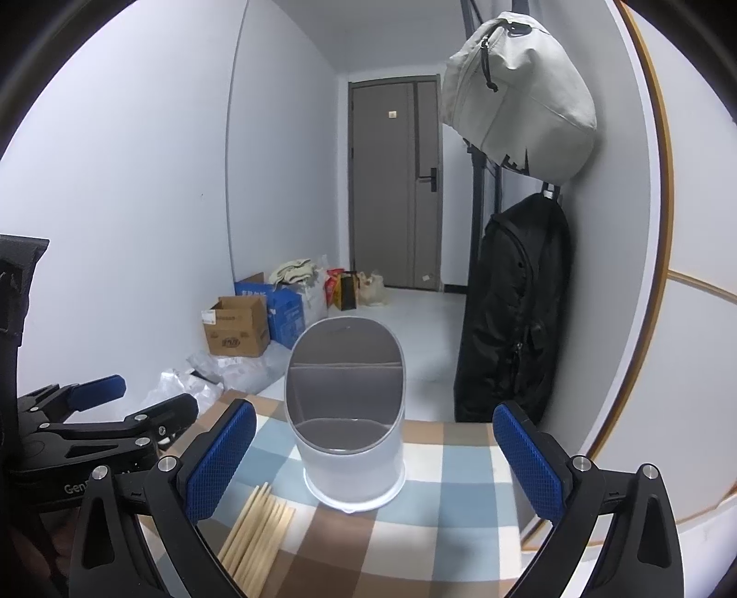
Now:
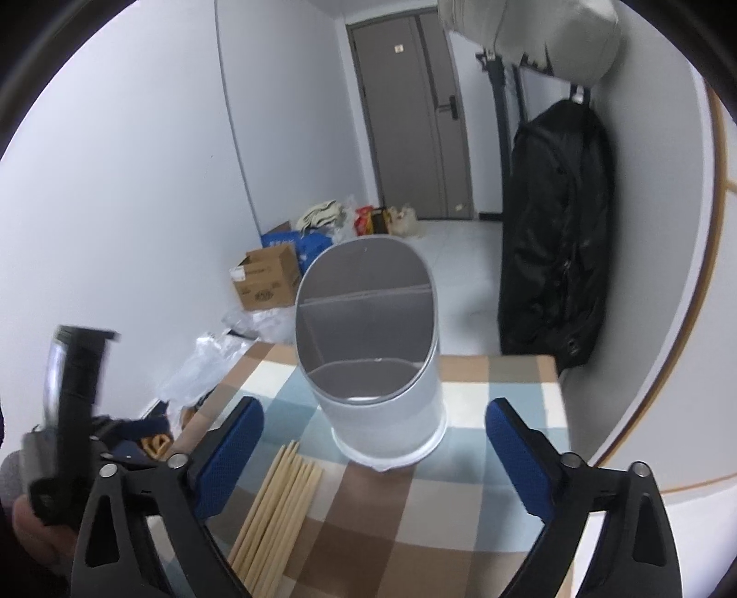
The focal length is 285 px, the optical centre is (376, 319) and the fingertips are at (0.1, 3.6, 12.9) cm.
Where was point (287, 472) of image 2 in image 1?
[262, 510]
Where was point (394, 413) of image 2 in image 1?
[363, 464]
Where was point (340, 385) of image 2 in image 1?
[319, 437]
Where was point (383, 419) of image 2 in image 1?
[354, 469]
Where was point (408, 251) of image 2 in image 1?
[385, 332]
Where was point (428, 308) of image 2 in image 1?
[398, 382]
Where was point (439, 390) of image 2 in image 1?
[400, 449]
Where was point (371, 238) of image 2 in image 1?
[353, 317]
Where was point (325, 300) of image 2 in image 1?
[311, 366]
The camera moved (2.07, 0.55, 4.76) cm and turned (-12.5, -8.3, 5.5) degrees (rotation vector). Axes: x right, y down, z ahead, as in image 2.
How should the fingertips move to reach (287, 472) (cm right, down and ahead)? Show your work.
Same point in image 1: (262, 510)
Lens distortion: too large to triangulate
Estimated depth ≈ 24.3 cm
Right of the camera ≈ -8.8 cm
Down from the camera ≈ 15.2 cm
Offset = (right, down, depth) - fingertips = (-8.8, 15.2, 24.3) - (0.1, 3.6, 12.9) = (-8.9, 11.6, 11.4) cm
Would the fingertips close on that exact spot? no
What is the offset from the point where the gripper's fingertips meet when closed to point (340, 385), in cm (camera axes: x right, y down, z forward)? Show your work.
Same point in image 1: (319, 437)
Lens distortion: small
Without the rotation = (319, 437) rotated by (12.5, 8.3, -5.5) degrees = (371, 371)
Parallax in x = 371 - 340 = 31 px
Pixels from centre = 371 - 376 = -5 px
Depth = (focal length × move right - pixels from centre × move ahead) / parallax = (285 × 2.07 - (-5) × 4.76) / 31 = (589.95 - (-23.8)) / 31 = 613.75 / 31 = 19.8 cm
Right of the camera ≈ -2.6 cm
Down from the camera ≈ 4.7 cm
Offset = (right, down, depth) - fingertips = (-2.6, 4.7, 19.8) - (0.1, 3.6, 12.9) = (-2.7, 1.1, 6.9) cm
Would the fingertips close on that exact spot? no
